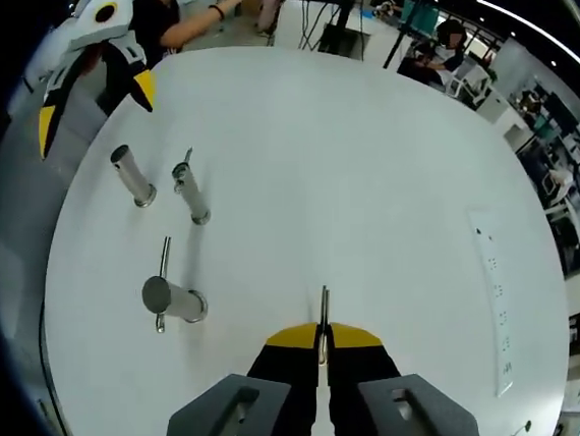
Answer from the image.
- What's the distance from my viewpoint to the spot at <237, 321>? Measure in inches.
= 5.8
- Estimate the extra distance from the camera to the spot at <271, 177> compared with the spot at <173, 250>. Measure in inches.
= 1.8
- In this picture, how far from the camera is the spot at <196, 341>? Measure in inches.
= 5.3
- Which sits further from the lens, the spot at <265, 312> or the spot at <327, 101>?
= spot at <327, 101>
